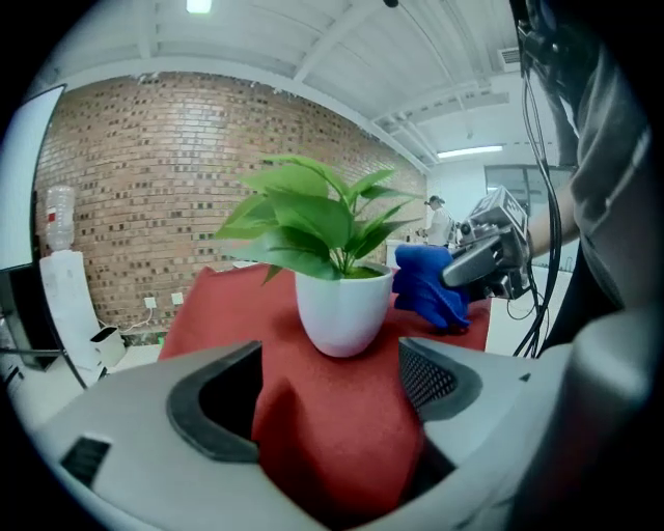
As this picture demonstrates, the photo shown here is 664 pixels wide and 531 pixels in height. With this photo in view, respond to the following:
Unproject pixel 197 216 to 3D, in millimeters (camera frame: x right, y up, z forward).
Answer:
(-1170, 377, 1068)

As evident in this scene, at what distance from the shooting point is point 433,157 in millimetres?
3053

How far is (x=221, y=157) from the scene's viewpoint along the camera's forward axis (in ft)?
3.59

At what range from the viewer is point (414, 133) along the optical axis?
7.802 feet

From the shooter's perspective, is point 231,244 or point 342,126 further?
point 342,126

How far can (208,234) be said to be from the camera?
3.760ft

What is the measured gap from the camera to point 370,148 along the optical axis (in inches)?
89.67

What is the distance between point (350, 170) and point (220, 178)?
1.64m

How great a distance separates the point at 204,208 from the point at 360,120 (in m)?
2.57

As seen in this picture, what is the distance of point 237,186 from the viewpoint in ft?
4.05

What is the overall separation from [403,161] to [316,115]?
7.229 feet

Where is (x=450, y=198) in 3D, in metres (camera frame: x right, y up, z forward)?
(3.062, 1.636, 3.463)

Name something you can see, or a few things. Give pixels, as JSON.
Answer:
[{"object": "white pot", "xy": [342, 308]}]

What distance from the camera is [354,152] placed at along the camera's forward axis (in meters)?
2.07

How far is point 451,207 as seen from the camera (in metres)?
3.48

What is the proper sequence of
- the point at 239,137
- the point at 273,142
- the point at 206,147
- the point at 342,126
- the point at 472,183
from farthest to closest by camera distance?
the point at 472,183, the point at 342,126, the point at 273,142, the point at 239,137, the point at 206,147

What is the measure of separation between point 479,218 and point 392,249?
2672 mm

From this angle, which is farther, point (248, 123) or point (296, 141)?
point (296, 141)
